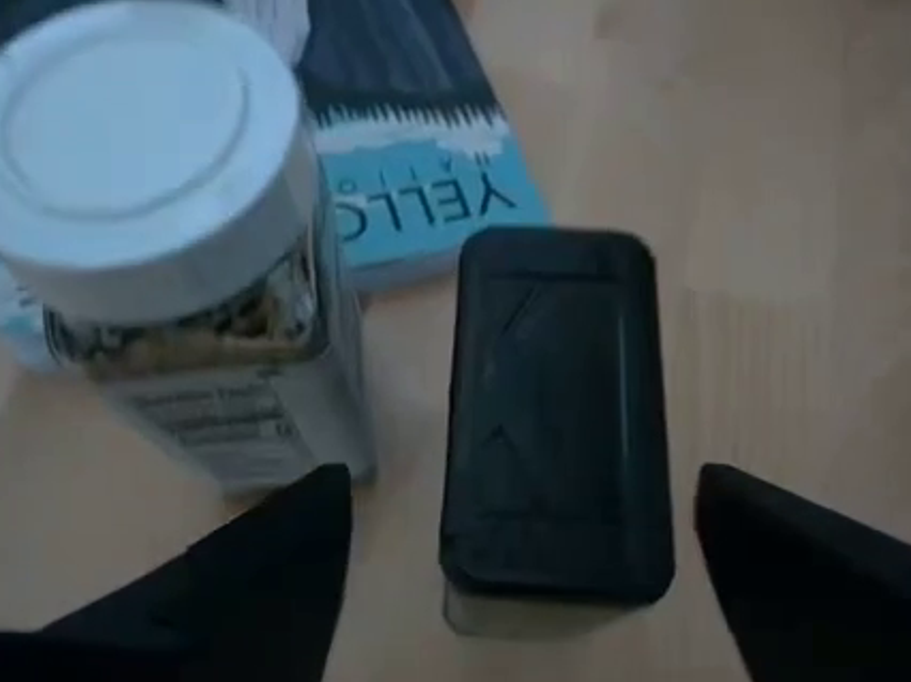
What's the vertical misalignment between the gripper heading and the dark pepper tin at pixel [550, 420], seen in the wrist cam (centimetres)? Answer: Seen from the wrist camera, the dark pepper tin at pixel [550, 420] sits off the gripper axis vertically, at 1.6 centimeters up.
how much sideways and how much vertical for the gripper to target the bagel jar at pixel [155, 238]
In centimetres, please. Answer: The gripper is lined up with the bagel jar at pixel [155, 238] once it moves 4.6 centimeters to the left and 4.2 centimeters up.
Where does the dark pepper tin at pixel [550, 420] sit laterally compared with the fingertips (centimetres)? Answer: Compared with the fingertips, the dark pepper tin at pixel [550, 420] sits off to the side by 0.2 centimeters to the right.
